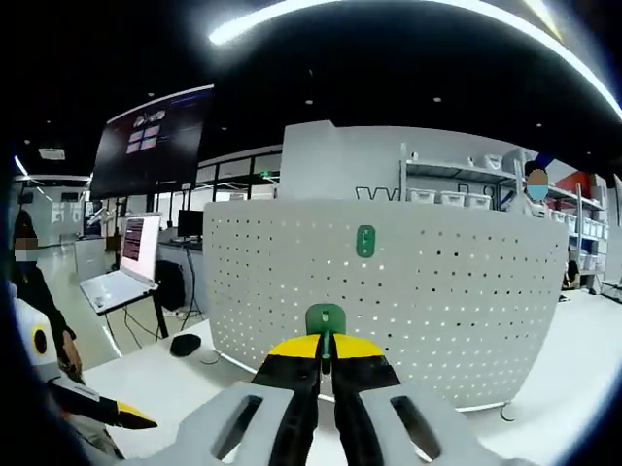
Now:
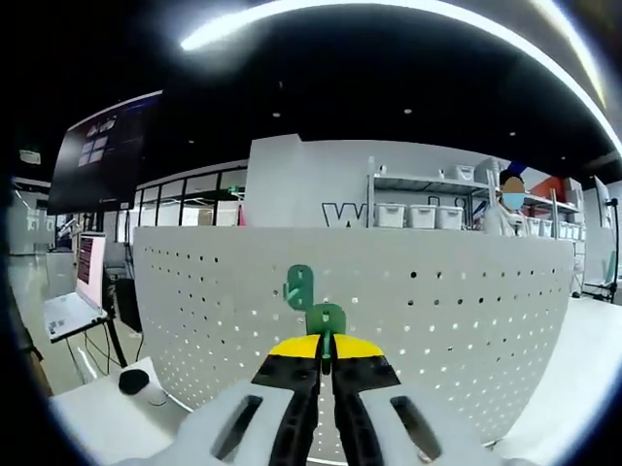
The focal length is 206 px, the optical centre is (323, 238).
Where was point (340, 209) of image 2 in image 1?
[373, 193]
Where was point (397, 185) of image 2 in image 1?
[428, 172]
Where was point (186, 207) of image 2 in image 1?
[218, 191]
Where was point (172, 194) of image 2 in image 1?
[204, 179]
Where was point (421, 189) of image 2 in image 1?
[451, 176]
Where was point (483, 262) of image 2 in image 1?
[488, 230]
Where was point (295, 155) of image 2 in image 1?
[329, 141]
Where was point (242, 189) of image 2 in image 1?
[277, 173]
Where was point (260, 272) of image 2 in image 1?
[336, 231]
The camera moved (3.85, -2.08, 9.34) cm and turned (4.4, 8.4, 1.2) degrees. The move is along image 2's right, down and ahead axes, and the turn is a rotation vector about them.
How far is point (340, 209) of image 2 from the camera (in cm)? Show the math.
Match in image 1: (373, 193)
Lens distortion: small
With the camera's turn undone = (373, 193) rotated by (-4.4, -8.4, -1.2) degrees = (341, 210)
Shift in x = 341 - 340 = 1 px, too small to triangulate
Depth by eye: about 266.9 cm
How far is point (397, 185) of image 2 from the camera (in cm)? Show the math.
Match in image 1: (428, 172)
Lens distortion: too large to triangulate
Depth by eye: about 231.4 cm
